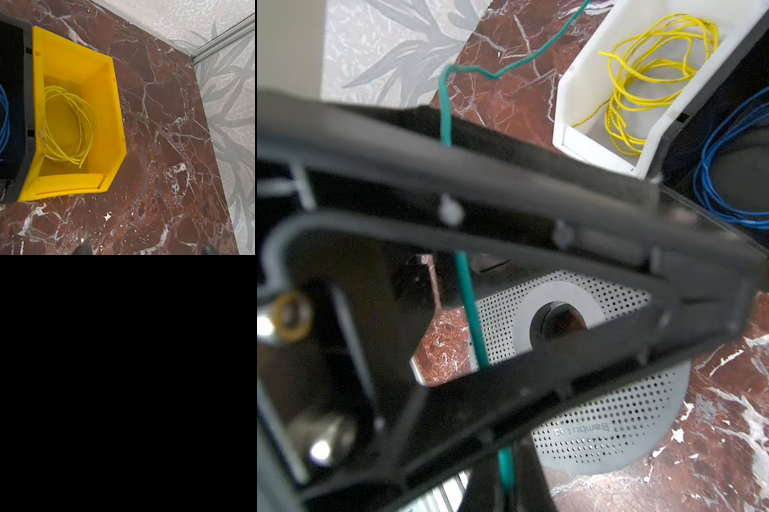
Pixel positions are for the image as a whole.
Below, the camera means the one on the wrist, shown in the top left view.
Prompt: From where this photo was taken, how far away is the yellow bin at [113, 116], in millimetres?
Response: Estimated at 338 millimetres.

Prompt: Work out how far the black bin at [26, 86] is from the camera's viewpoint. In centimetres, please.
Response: Approximately 24.9 centimetres.

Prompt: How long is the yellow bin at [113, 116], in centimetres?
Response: Maybe 18.2 centimetres.

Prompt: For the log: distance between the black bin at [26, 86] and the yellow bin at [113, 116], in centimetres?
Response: Best guess: 12.2 centimetres.

